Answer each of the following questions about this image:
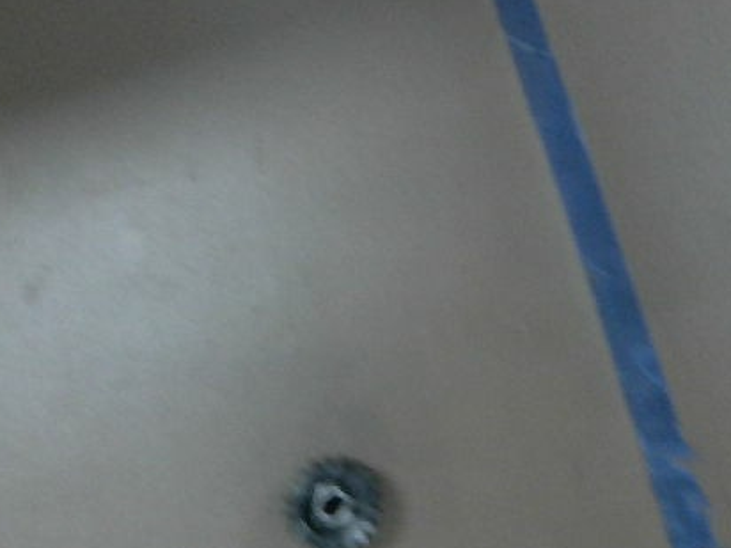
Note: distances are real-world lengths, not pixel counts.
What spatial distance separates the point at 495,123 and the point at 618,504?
0.096 meters

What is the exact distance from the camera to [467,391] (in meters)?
0.194

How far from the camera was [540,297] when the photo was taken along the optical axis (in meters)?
0.197

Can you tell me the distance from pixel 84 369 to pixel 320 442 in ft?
0.200

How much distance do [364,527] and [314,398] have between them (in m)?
0.032

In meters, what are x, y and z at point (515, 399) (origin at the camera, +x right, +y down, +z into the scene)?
(0.035, 0.030, 0.192)

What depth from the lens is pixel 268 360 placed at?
0.652 ft

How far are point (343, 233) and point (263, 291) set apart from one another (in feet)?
0.080

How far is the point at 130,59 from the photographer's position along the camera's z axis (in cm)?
21.8

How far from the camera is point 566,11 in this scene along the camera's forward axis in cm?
21.0

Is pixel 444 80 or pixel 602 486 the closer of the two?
pixel 602 486

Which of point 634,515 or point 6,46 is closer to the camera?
point 634,515

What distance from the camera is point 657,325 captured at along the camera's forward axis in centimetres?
19.3

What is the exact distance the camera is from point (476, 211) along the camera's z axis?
0.663ft

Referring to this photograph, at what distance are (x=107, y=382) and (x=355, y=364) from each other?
6.1 centimetres

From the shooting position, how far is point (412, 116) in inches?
8.19

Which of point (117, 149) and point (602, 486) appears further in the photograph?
point (117, 149)

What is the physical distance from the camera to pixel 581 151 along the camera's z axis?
7.98 inches

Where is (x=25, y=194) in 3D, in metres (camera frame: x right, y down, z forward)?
(-0.087, -0.021, 0.212)

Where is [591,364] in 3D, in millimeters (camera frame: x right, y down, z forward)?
(53, 21, 192)

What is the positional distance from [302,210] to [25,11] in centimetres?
9.6
